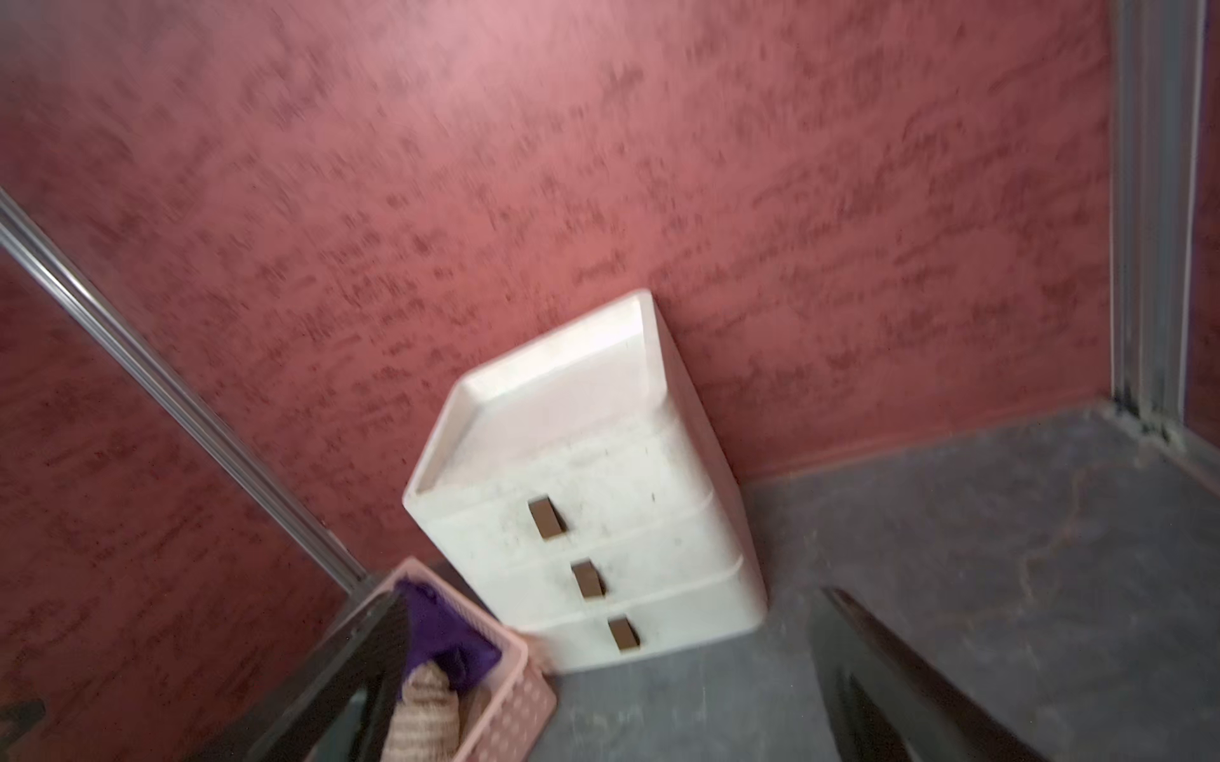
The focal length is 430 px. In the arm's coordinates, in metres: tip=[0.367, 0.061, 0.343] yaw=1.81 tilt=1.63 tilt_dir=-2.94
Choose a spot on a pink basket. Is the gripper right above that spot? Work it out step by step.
Pink basket: at (502, 736)
Spot straight below the gripper: below the picture
Gap right in the picture ≈ -0.256 m
Gap up in the picture ≈ 0.183 m
Picture right, in the arm's axes = (cos(yaw), sin(yaw)) = (cos(1.81), sin(1.81)) = (-0.237, 0.972)
Picture up, in the arm's axes = (-sin(yaw), cos(yaw)) = (-0.972, -0.237)
Move = gap right × picture right + gap up × picture up = -0.256 × (-0.237, 0.972) + 0.183 × (-0.972, -0.237) = (-0.117, -0.292) m
Goal = tip + move = (0.367, 0.061) + (-0.117, -0.292) = (0.250, -0.231) m
Length of the move = √((-0.117)² + (-0.292)²) = 0.315 m
Lined up (within 0.02 m)? 0.315 ≥ 0.02, so no
